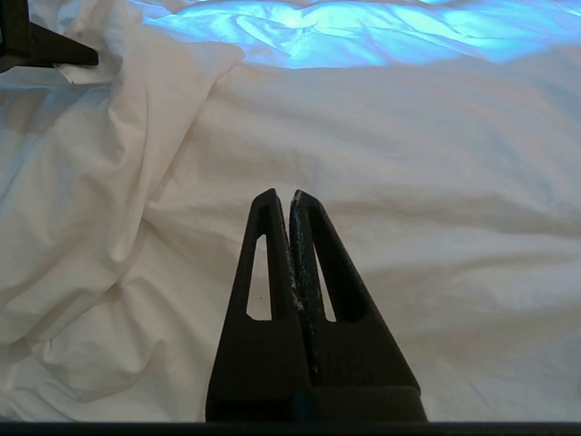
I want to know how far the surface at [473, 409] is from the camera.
Depth: 0.277 m.
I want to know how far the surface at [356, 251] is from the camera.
Depth: 0.311 m.
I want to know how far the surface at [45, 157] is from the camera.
Depth: 0.288 m.
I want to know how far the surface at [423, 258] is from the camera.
Depth: 0.312 m.
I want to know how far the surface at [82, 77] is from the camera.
Depth: 0.298 m.
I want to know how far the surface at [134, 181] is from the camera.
Depth: 0.323 m.
